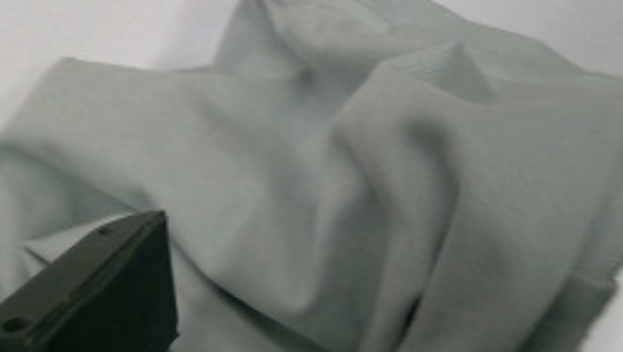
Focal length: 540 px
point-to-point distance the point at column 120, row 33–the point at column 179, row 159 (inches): 3.3
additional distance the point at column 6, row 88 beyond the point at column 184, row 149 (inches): 1.6
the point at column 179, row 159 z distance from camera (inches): 7.7
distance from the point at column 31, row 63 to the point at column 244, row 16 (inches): 3.7
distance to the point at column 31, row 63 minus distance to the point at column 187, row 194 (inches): 2.1
